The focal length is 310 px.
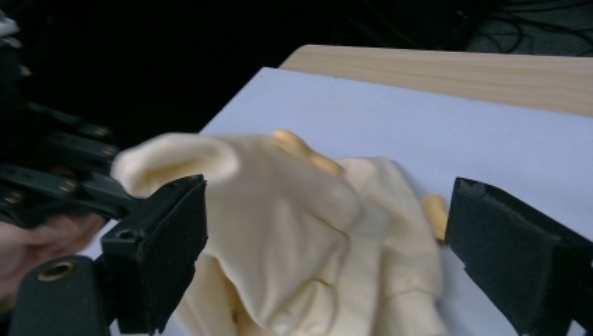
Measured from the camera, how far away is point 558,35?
1182 mm

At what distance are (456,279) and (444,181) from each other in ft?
0.29

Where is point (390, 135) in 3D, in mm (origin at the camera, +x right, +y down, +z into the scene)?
(105, -36, 338)

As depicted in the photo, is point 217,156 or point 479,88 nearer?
point 217,156

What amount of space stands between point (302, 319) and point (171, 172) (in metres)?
0.12

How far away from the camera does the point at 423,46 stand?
1.40 m

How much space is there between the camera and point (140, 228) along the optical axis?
64 mm

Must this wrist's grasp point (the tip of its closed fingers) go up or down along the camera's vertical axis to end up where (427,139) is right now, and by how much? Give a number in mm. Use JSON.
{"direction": "up", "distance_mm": 36}

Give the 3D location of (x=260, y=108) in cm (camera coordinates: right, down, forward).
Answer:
(-5.9, -10.0, 51.4)

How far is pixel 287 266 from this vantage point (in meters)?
0.19

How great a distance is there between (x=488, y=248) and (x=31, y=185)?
19.9 centimetres

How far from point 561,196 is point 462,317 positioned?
0.12 metres

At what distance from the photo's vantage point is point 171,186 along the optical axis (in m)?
0.08

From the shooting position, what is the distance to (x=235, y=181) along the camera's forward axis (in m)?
0.17

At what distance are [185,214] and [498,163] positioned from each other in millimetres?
272

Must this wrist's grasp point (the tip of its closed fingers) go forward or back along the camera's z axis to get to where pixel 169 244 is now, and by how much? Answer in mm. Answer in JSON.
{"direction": "back", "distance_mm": 41}

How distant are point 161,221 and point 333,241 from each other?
0.526 feet

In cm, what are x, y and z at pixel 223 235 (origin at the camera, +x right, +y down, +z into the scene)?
(-3.9, 3.6, 16.2)

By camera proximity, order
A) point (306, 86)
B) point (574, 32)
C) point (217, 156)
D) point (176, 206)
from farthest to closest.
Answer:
point (574, 32), point (306, 86), point (217, 156), point (176, 206)

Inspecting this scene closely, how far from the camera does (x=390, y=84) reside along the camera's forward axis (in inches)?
16.64

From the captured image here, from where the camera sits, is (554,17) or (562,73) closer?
(562,73)

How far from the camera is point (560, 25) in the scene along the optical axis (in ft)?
3.94

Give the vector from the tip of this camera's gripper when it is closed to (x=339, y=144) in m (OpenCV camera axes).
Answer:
(0.043, -0.034, 0.256)

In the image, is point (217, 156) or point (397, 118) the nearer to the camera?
point (217, 156)

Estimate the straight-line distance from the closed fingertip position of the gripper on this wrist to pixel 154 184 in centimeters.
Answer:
8.4

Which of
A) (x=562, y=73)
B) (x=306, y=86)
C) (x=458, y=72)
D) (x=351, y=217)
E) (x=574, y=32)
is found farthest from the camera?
(x=574, y=32)

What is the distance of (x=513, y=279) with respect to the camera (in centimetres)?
7.0
